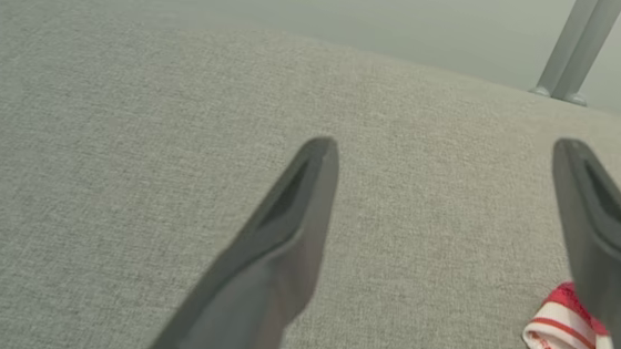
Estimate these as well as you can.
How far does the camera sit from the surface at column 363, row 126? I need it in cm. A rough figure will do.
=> 36
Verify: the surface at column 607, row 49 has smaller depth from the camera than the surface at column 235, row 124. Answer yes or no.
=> no
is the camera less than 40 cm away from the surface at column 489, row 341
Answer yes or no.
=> yes
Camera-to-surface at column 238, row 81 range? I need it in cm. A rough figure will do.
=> 38
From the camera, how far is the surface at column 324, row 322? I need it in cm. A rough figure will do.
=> 24
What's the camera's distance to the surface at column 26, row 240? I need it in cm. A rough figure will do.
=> 25
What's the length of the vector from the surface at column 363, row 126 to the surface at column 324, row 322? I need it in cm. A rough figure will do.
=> 15
